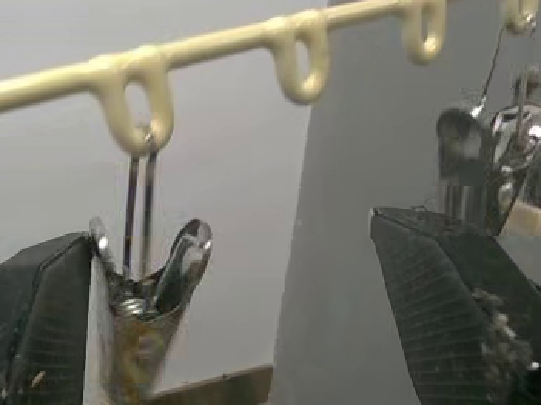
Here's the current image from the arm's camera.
Q1. how far away is the clip at x=144, y=342 from the camera in this shot
[a] 5.8in
[b] 8.5in
[c] 3.9in
[d] 12.6in
A1. c

Q2. Quick check: how far is the clip at x=144, y=342 from point x=70, y=350?
A2. 0.6in.

Q3. How far away from the viewer does point x=504, y=319 sit?
[a] 2.8in
[b] 6.1in
A3. a

Q4. Please report the distance between the lens and point x=460, y=290.
[a] 5.6in
[b] 19.1in
[c] 10.4in
[d] 3.1in
A4. d

Q5. What's the depth of point x=521, y=311 in this frame?
[a] 6.0in
[b] 2.9in
A5. b

Q6. Who's closer to the camera, point x=443, y=220 or point x=530, y=350?
[a] point x=530, y=350
[b] point x=443, y=220
A6. a

Q7. Between point x=443, y=220 and point x=136, y=68, how far is it?
[a] 4.1in
[b] 1.2in
[c] 2.2in
[d] 0.6in
A7. c

